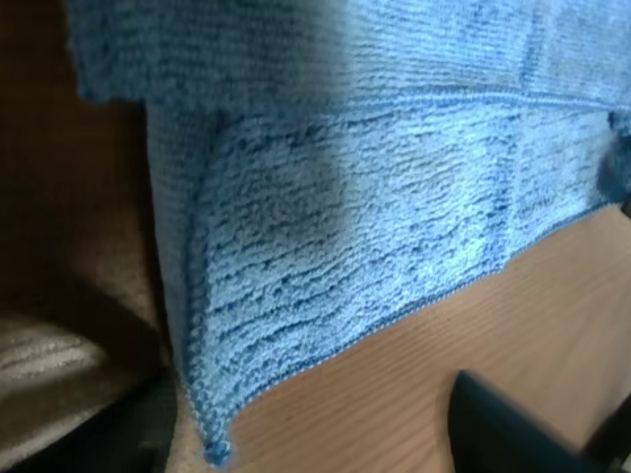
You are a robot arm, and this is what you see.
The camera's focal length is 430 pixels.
The spot at pixel (115, 75) is how far from the camera (centimeters)?
6.8
depth of the spot at pixel (182, 220)
Measure in centimeters.
8.5
how far apart the spot at pixel (115, 75) and the spot at pixel (255, 355)
Measure in centimeters.
7.1
The spot at pixel (380, 113) to the spot at pixel (151, 414), how far (centimeters)?
8.9
